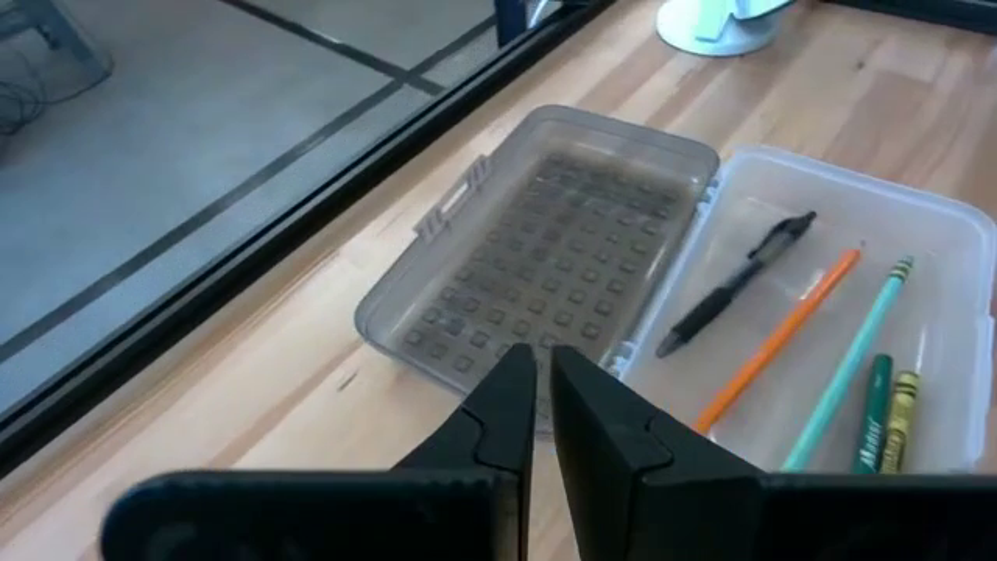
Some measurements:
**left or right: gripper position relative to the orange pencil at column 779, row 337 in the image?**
Left.

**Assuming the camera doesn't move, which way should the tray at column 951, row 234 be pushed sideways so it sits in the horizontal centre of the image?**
Left.

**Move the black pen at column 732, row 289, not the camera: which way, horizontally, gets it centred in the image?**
Left.

